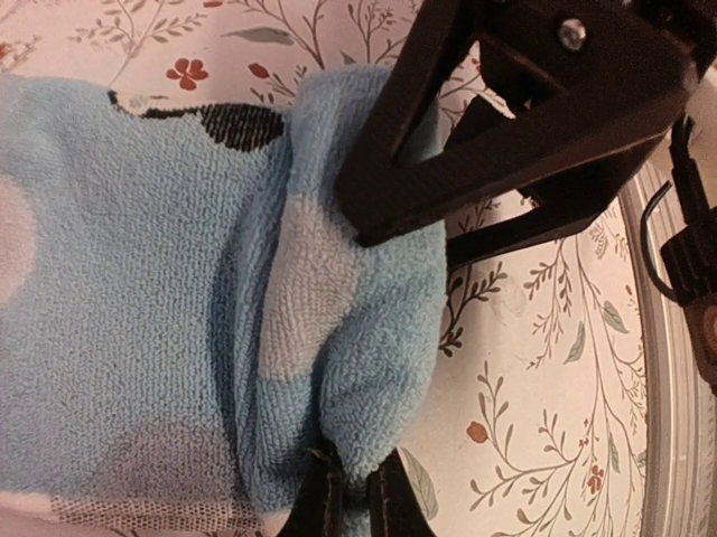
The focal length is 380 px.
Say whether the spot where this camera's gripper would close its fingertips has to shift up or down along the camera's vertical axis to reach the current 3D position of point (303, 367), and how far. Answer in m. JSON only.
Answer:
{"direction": "up", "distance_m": 0.027}

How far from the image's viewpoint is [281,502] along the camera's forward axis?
0.09 m

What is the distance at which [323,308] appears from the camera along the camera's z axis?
0.09m

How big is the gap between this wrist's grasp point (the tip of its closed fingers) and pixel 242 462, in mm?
33

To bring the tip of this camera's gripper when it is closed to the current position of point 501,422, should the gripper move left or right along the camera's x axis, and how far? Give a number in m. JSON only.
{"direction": "right", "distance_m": 0.059}

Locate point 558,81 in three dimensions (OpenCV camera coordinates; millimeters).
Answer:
(45, -40, 70)

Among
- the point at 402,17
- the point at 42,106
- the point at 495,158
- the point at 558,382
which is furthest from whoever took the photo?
the point at 402,17

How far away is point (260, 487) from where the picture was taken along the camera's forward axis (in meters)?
0.09

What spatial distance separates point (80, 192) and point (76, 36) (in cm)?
8.2

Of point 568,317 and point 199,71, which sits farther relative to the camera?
point 568,317

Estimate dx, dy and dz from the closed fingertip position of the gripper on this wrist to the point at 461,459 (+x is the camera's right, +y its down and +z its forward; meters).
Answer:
(0.039, 0.022, 0.034)

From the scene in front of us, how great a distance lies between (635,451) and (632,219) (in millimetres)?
164

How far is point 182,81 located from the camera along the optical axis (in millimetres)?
125

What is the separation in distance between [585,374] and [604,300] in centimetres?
4.9

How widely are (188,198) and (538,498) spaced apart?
184 millimetres

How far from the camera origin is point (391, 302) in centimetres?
8.9

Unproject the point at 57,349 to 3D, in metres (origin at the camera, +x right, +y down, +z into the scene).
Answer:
(-0.084, 0.024, 0.083)

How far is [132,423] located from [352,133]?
3.93 inches

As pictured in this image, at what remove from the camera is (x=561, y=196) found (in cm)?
12.2

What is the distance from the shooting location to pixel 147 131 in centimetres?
10.3

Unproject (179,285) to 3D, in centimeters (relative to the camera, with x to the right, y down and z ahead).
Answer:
(-5.1, 0.7, 10.3)

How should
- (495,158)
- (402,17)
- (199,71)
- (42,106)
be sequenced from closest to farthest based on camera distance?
(495,158) → (42,106) → (199,71) → (402,17)

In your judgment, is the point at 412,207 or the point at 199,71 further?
the point at 199,71

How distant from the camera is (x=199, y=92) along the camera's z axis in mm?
127

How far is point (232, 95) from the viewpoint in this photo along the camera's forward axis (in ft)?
0.43

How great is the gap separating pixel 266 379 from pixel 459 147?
6.9 cm

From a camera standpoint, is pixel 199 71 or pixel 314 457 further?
pixel 199 71
